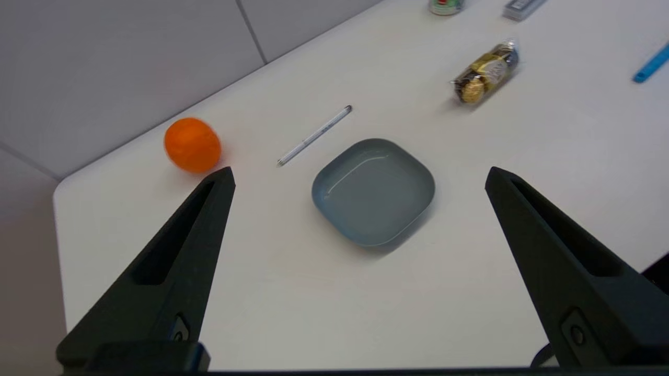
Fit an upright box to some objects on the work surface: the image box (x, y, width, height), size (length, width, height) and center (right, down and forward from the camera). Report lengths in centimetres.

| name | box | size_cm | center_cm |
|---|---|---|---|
| gray square plate | [312, 139, 123, 108] | [13.0, 12.6, 1.7] | [4.8, 0.3, 42.6] |
| gold wrapped chocolate pack | [452, 40, 66, 63] | [11.3, 4.2, 3.6] | [21.5, -15.4, 46.9] |

